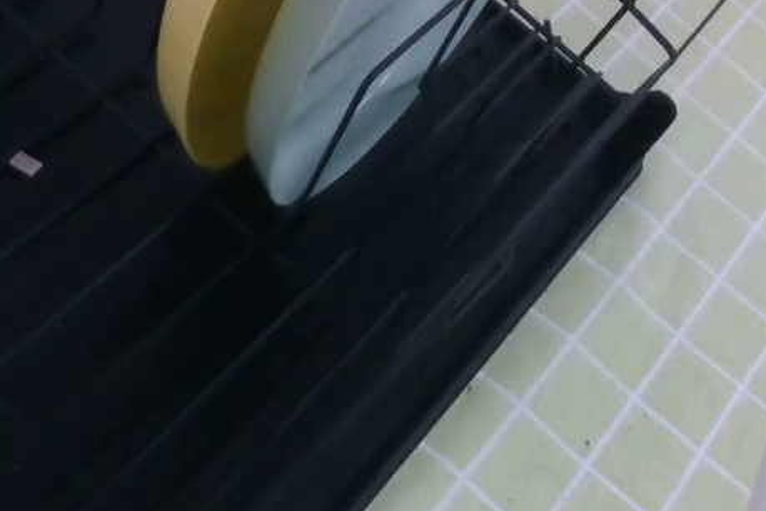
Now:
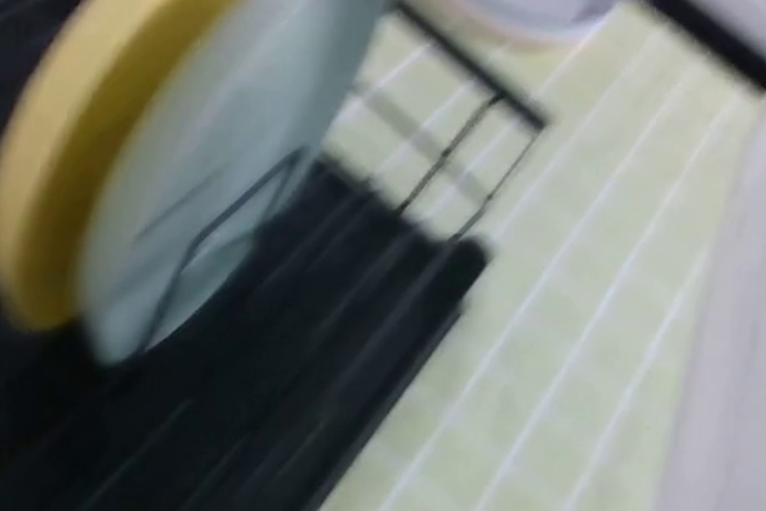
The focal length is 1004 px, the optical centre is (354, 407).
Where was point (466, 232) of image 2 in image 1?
[651, 86]
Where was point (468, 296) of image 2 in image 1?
[645, 157]
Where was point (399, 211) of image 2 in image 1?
[579, 59]
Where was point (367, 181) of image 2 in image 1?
[546, 25]
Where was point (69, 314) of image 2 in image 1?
[242, 150]
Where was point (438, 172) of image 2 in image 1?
[619, 22]
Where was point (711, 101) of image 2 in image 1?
out of view
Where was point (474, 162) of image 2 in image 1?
[659, 13]
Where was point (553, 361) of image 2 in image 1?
[735, 231]
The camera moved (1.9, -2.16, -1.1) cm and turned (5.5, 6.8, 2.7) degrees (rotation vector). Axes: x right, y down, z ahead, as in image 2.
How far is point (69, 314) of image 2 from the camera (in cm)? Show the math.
Same point in image 1: (242, 150)
Lens distortion: small
Without the rotation = (242, 150) rotated by (-5.5, -6.8, -2.7) degrees = (113, 255)
Shift in y = 255 - 314 = -59 px
Pixels from centre = 255 - 407 = -152 px
Depth = (focal length · move down - pixels from centre · move ahead) / shift = (1004 · (-2.16) - (-152) · (-1.1)) / (-59) = (-2168.64 - 167.2) / (-59) = -2335.84 / (-59) = 39.6 cm
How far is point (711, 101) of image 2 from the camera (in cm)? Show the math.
Same point in image 1: out of view, so can't triangulate
Estimated depth ≈ 77.7 cm
